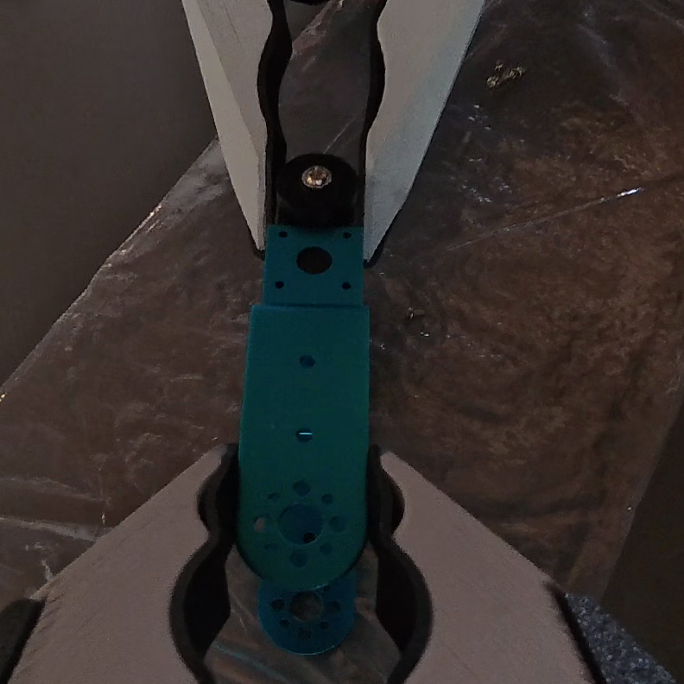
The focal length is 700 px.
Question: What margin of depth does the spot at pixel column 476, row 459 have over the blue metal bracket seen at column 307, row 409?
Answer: approx. 2.2 in

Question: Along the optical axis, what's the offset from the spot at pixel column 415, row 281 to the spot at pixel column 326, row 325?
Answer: approx. -3.0 in

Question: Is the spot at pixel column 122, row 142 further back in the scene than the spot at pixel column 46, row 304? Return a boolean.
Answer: true

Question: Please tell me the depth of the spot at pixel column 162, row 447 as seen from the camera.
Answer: approx. 7.6 in

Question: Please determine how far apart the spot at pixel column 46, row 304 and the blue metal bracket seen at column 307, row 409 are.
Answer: approx. 4.8 in

